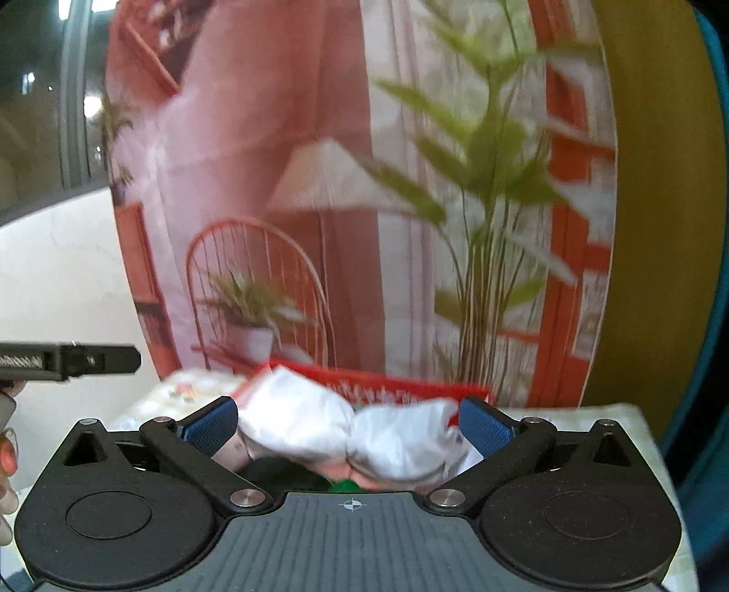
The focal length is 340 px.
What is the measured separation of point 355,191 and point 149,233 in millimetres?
636

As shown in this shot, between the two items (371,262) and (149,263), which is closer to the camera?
(371,262)

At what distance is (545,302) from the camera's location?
0.49m

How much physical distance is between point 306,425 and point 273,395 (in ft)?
0.18

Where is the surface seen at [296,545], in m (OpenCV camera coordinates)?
(-0.009, 0.036, 0.045)

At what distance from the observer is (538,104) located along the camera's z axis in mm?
374

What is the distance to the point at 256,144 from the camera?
1.932ft

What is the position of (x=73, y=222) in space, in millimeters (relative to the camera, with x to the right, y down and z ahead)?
(-975, -334, 864)

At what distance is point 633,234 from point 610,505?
54.7cm

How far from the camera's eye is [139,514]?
44 millimetres

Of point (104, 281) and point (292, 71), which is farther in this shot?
point (104, 281)

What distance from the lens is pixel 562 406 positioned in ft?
1.76

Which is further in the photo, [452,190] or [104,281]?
[104,281]

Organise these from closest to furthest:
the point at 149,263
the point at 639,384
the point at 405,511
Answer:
the point at 405,511 < the point at 639,384 < the point at 149,263

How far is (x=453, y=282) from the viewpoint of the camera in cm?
55.2

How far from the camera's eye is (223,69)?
1.766ft

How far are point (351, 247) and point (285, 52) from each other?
404mm

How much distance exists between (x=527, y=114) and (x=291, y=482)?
0.59 metres

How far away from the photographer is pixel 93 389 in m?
1.01

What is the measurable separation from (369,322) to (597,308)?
0.42 metres

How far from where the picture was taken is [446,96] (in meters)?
0.43

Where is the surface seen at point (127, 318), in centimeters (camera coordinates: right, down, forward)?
(-83.8, -0.1, 107.8)

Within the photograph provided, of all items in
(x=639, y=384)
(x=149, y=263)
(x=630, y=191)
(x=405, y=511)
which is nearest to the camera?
(x=405, y=511)
